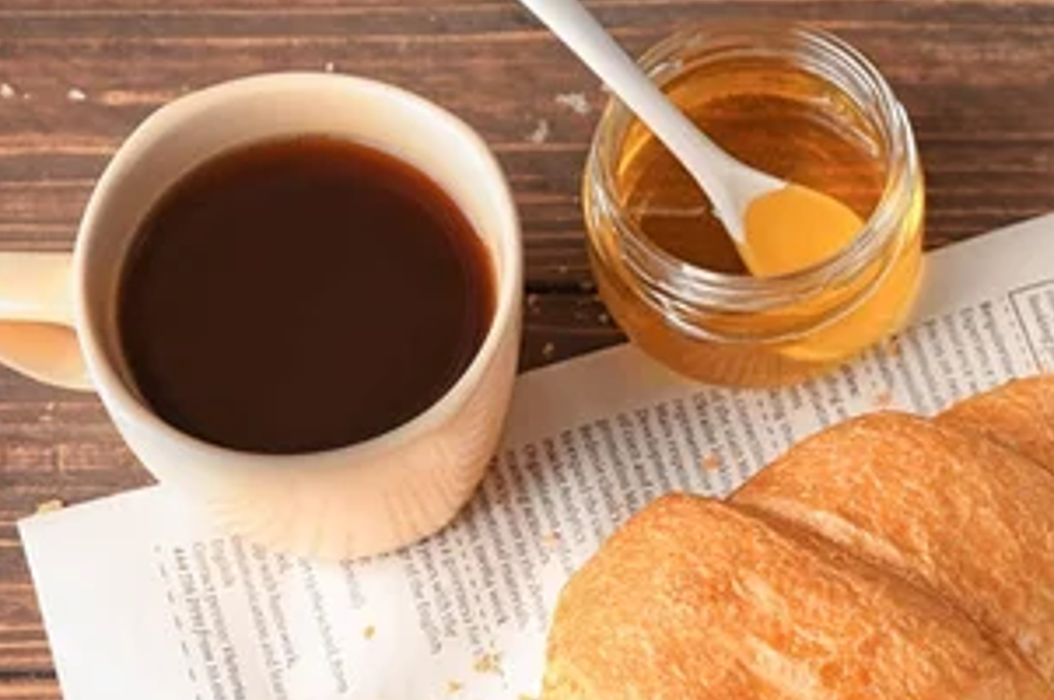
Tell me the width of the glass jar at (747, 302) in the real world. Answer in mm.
66 mm
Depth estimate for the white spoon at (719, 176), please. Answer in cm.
65.8 cm
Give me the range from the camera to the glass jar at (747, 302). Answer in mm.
649 mm
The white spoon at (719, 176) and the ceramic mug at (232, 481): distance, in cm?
11.7 cm
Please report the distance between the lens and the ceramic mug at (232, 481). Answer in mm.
605 mm
